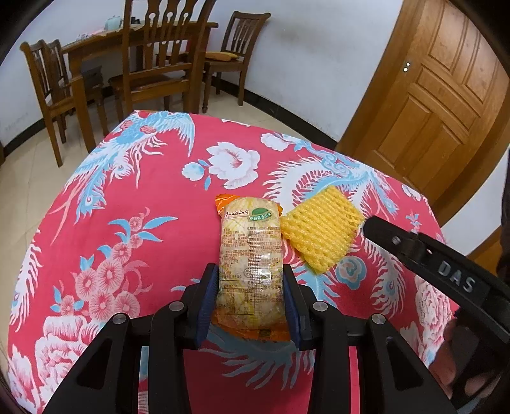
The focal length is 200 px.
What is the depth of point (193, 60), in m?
0.699
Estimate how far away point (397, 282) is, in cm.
15.8
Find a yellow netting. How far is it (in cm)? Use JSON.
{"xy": [321, 227], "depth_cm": 15.5}
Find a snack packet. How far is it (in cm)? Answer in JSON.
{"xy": [250, 311], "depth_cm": 10.2}
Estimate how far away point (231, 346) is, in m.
0.104
